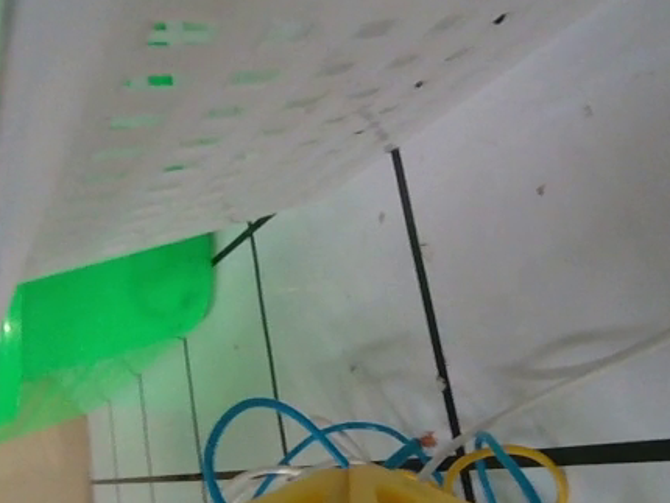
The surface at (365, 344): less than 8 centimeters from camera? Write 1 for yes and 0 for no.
0
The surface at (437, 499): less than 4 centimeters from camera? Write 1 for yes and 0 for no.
0
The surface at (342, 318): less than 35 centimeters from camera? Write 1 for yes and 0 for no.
1
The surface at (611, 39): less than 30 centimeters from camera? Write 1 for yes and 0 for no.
1
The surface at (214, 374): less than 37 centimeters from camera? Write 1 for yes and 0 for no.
1
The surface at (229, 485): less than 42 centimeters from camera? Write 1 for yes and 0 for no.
1
